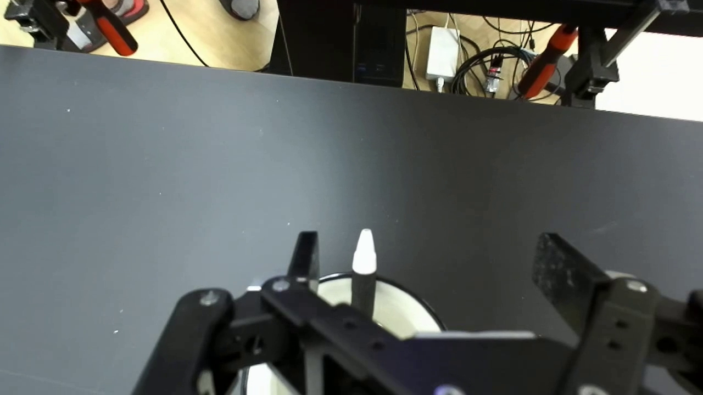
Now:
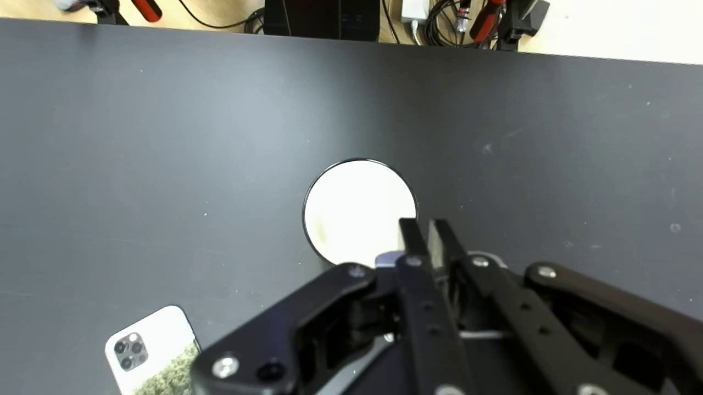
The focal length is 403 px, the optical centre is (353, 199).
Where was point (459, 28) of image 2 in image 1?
[489, 88]
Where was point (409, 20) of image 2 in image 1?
[435, 77]
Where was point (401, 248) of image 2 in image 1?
moved
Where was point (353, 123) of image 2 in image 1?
[363, 197]
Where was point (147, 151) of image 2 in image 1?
[57, 220]
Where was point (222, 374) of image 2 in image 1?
on the gripper
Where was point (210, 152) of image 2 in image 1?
[148, 227]
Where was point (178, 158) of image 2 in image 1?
[100, 234]
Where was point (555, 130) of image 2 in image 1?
[667, 225]
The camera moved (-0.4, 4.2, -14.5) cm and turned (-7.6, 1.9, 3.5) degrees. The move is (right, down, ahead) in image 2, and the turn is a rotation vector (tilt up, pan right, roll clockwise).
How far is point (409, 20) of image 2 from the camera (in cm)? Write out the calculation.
Match in image 1: (435, 77)
Lens distortion: small
Without the rotation = (435, 77) rotated by (7.6, -1.9, -3.5) degrees = (415, 12)
Parallax in y = 12 - 20 = -8 px, too small to triangulate
Estimated depth ≈ 132.4 cm
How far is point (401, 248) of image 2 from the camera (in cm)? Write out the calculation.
Match in image 1: it moved, so can't triangulate
Estimated depth ≈ 15.0 cm
